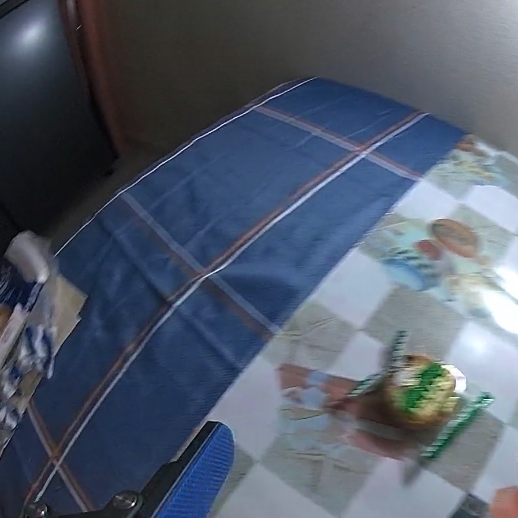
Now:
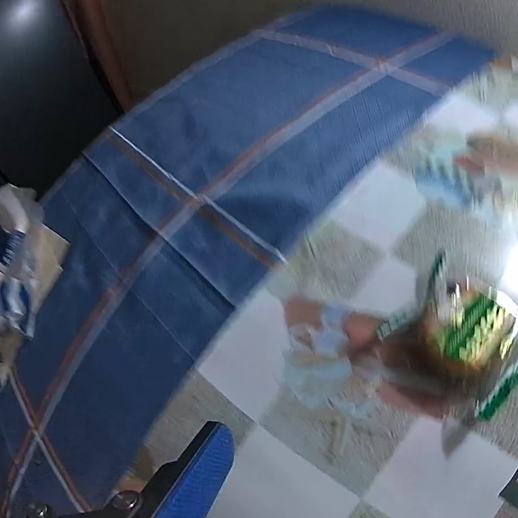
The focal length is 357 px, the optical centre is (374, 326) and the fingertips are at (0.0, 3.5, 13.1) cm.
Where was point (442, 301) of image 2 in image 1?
[402, 367]
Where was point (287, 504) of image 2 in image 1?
out of view
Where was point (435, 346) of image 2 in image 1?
[395, 402]
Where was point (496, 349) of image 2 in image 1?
[445, 404]
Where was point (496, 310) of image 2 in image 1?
[445, 374]
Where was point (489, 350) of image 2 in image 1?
[439, 405]
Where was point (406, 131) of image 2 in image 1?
[378, 221]
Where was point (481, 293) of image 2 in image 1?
[433, 360]
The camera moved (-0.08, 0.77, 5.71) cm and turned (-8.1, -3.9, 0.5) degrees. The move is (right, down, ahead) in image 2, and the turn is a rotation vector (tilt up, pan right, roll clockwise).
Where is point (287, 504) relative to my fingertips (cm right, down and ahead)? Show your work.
Same point in image 1: out of view, so can't triangulate
Depth by eye ≈ 16.4 cm
Right of the camera ≈ -4.5 cm
Down from the camera ≈ 9.2 cm
From the fingertips = (right, down, depth) - fingertips = (-4.5, 9.2, 16.4) - (0.0, 3.5, 13.1) = (-4.5, 5.7, 3.3) cm
Between the fingers? no
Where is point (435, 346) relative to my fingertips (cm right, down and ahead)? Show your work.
Same point in image 1: (395, 402)
Lens distortion: small
With the camera's turn undone = (395, 402) rotated by (8.1, 3.9, -0.5) degrees = (419, 350)
Parallax in x = 419 - 435 = -16 px
Pixels from centre = 419 - 374 = 45 px
Depth = (focal length * move right - pixels from centre * move ahead) / parallax = (357 * (-0.08) - 45 * 5.71) / (-16) = (-28.56 - 256.95) / (-16) = -285.51 / (-16) = 17.8 cm
Right of the camera = (x - centre x) * depth / focal length = (435 - 374) * 17.8 / 357 = 3.0 cm
Down from the camera = (y - centre y) * depth / focal length = (346 - 326) * 17.8 / 357 = 1.0 cm
From the fingertips = (right, down, depth) - fingertips = (3.0, 1.0, 17.8) - (0.0, 3.5, 13.1) = (3.0, -2.5, 4.7) cm
Between the fingers? no
